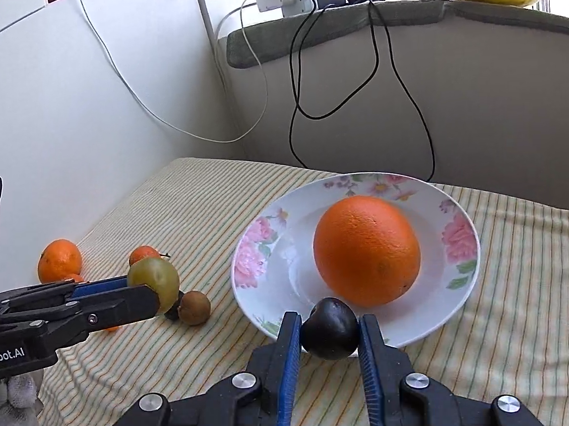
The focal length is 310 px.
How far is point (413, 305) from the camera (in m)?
0.18
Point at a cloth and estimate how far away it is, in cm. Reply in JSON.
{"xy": [565, 331], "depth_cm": 15.4}
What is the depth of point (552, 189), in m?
0.38
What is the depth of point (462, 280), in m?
0.17
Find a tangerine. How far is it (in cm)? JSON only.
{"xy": [366, 248], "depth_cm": 16.9}
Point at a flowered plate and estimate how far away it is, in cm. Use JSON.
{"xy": [275, 278], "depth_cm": 22.6}
